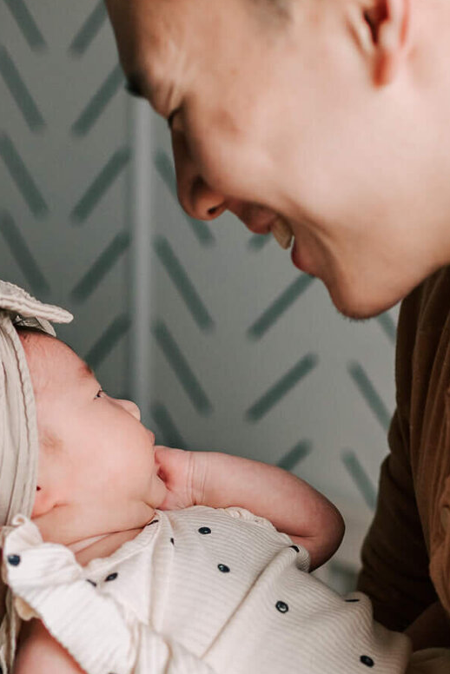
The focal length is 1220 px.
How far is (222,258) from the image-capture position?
1902 millimetres

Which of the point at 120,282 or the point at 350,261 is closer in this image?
the point at 350,261

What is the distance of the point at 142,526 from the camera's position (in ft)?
2.87

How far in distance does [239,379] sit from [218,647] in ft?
3.91

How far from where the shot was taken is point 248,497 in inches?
37.3

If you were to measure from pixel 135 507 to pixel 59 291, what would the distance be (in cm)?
131

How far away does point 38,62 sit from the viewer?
2087 mm

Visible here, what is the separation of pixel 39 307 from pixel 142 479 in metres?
0.14

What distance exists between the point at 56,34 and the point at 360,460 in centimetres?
86

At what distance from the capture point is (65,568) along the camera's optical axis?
741 millimetres

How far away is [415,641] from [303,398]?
0.95 meters

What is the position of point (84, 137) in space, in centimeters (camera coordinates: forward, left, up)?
(205, 23, 33)

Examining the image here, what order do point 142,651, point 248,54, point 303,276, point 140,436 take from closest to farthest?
point 248,54 < point 142,651 < point 140,436 < point 303,276

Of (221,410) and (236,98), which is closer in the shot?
(236,98)

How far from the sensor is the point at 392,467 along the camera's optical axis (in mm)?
934

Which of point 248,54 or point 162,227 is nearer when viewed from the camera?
point 248,54

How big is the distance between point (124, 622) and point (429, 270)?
28cm

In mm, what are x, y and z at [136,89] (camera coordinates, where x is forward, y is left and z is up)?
(629, 44, 124)

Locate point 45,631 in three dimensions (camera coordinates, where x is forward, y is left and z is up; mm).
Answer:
(728, 109, -178)

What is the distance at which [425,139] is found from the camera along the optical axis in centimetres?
57

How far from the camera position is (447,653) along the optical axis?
83cm

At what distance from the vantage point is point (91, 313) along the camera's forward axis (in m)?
2.11

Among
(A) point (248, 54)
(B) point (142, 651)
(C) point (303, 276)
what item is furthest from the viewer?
(C) point (303, 276)
